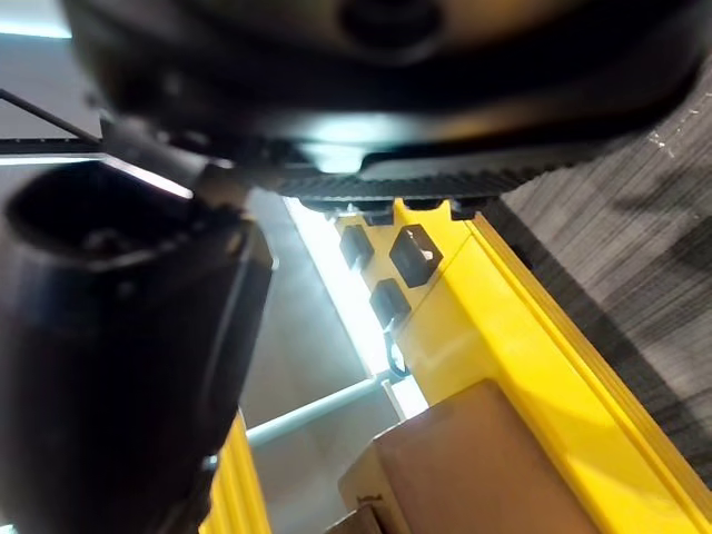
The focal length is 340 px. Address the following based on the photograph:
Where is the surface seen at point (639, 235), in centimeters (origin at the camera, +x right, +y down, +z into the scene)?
(51.4, -7.1, 62.4)

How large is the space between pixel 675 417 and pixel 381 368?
2.454 feet

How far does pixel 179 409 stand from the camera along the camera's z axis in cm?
5.5

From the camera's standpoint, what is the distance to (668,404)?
2.067 ft

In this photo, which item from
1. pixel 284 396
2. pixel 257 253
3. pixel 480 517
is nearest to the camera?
pixel 257 253

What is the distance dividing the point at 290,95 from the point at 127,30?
21 mm

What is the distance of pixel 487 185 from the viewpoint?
0.073m

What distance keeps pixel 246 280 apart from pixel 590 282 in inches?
32.45

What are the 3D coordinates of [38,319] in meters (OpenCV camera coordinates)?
(-0.039, 0.006, 0.040)

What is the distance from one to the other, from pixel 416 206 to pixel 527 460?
686 millimetres

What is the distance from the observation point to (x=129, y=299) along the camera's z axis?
0.145 feet

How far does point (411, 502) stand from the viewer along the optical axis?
1.676ft

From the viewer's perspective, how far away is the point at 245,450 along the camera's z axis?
313 millimetres

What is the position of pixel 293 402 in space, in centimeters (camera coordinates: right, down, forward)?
(-21.2, 39.0, 102.1)

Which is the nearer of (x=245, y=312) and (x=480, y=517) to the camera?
(x=245, y=312)

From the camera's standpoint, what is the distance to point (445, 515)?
0.516m

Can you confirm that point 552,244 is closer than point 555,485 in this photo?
No

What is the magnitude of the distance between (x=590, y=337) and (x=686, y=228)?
0.920ft

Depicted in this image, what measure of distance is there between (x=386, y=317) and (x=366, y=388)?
1.145 feet

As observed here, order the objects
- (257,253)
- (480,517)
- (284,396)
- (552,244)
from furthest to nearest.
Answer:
(284,396)
(552,244)
(480,517)
(257,253)

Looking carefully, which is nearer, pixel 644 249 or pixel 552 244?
pixel 644 249

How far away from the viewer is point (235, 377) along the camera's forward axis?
64 millimetres

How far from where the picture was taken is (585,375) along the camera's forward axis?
0.544 metres
